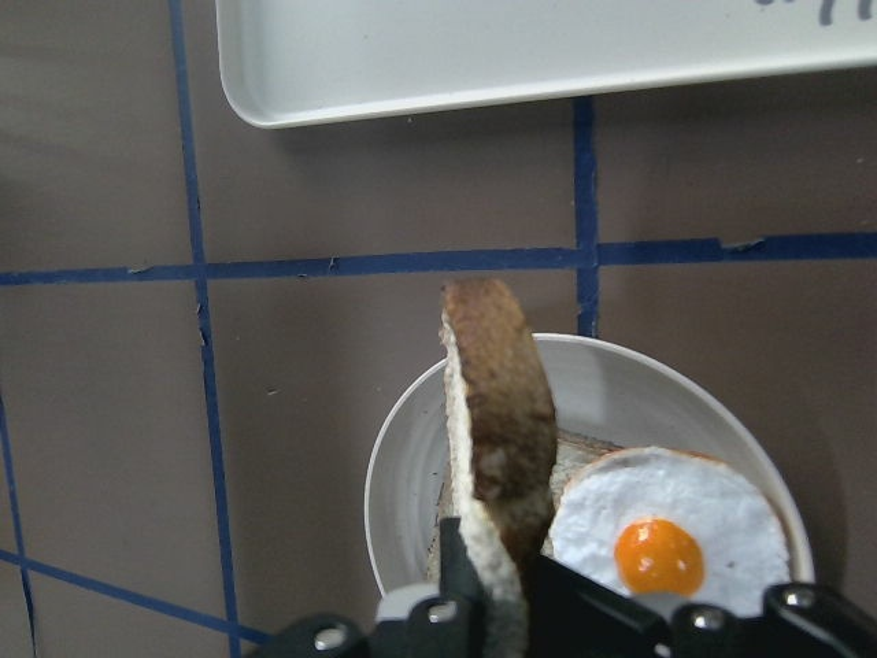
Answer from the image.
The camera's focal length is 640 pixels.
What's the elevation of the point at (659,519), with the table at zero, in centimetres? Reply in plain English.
Its height is 3.1 centimeters.
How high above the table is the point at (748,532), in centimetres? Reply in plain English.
Its height is 2.9 centimeters.
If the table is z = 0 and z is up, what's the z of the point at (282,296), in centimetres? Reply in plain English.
Its height is 0.0 centimeters.
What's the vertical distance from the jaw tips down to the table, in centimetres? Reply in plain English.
The tips are 14.4 centimeters up.
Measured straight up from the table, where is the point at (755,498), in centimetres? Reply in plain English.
It's 2.7 centimeters up.
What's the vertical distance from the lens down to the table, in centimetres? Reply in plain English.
It's 28.3 centimeters up.
